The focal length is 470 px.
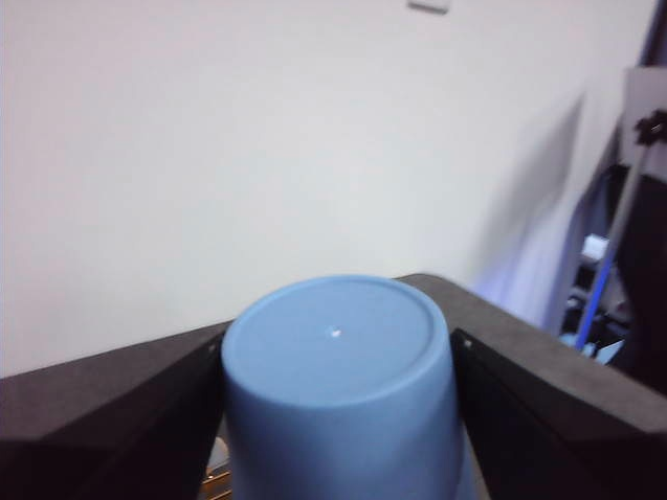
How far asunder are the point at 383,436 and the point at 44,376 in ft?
2.022

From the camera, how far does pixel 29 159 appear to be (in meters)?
0.504

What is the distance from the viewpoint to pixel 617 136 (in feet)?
3.832

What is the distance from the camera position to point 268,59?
61.2 centimetres

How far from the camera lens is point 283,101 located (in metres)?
0.643

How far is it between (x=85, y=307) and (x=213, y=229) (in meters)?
0.181

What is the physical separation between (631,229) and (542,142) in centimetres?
32.6

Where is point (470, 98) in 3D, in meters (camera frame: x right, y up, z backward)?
(0.245, 0.270, -0.848)

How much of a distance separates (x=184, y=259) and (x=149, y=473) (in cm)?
58.3

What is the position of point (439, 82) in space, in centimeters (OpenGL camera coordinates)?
(17.6, 28.0, -79.1)

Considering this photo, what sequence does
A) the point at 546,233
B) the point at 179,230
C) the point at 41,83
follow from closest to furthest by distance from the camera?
1. the point at 41,83
2. the point at 179,230
3. the point at 546,233

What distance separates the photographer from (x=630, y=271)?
1166 millimetres

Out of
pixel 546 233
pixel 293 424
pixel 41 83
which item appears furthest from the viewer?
pixel 546 233

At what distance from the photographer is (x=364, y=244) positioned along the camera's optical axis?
2.720ft

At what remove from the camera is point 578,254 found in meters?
1.303

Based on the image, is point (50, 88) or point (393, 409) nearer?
point (393, 409)

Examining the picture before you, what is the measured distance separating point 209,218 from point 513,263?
2.532ft

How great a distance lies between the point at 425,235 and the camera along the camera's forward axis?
0.914 m

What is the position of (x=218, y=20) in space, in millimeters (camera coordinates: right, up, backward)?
(-135, 269, -562)

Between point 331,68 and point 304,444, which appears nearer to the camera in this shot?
point 304,444

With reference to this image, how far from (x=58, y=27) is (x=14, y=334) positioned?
342 millimetres

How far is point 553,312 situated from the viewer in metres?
1.358

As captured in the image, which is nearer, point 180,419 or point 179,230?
point 180,419
